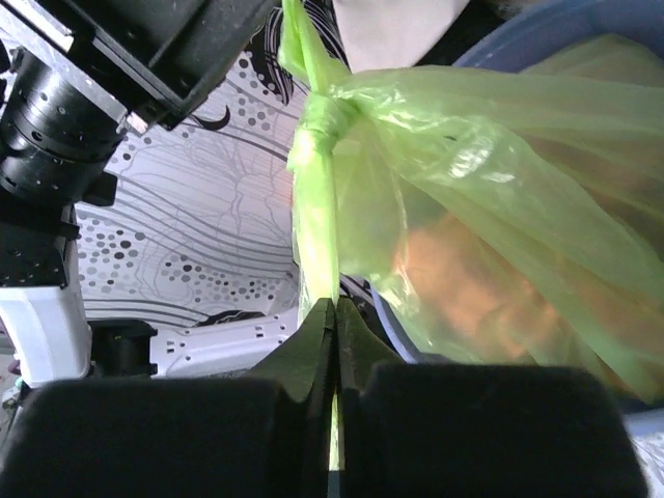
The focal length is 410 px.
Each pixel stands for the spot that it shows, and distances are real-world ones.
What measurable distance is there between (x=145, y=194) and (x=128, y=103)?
541mm

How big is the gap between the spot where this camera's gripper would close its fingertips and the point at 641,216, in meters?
0.17

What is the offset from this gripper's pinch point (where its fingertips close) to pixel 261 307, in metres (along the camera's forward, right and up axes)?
(0.741, -0.158, -0.098)

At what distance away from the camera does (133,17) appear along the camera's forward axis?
16.0cm

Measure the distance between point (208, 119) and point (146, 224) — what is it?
0.681 feet

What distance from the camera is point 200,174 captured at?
2.324 feet

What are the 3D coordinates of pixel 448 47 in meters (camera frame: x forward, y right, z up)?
(0.589, 0.170, 0.306)

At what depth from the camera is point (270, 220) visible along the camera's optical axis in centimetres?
81.8

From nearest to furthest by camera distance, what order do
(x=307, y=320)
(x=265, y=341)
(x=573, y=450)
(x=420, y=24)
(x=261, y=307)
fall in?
(x=573, y=450), (x=307, y=320), (x=265, y=341), (x=420, y=24), (x=261, y=307)

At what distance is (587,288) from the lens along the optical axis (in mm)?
204

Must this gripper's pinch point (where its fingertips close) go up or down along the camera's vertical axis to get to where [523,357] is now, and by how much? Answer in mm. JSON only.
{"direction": "down", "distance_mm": 39}

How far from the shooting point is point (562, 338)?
0.711 ft

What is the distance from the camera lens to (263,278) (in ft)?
2.83

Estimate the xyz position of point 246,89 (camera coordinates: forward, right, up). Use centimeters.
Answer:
(69.4, -15.1, 28.5)

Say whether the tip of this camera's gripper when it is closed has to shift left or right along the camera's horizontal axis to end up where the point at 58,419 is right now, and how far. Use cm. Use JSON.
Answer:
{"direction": "left", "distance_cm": 2.2}

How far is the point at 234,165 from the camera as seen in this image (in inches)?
28.96

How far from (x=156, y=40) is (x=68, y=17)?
0.110ft

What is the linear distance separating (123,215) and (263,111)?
29.9 centimetres

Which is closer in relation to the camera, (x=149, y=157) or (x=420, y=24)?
(x=420, y=24)

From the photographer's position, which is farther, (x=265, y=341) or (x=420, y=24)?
(x=420, y=24)

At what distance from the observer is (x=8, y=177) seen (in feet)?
0.81

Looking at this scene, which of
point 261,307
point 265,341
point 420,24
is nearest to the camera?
point 265,341

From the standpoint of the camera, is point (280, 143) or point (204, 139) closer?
point (204, 139)

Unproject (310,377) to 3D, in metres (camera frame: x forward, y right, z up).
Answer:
(0.077, -0.004, -0.023)

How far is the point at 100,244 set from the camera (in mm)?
661

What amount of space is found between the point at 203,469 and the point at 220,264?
0.80 meters

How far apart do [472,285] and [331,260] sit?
4.41 inches
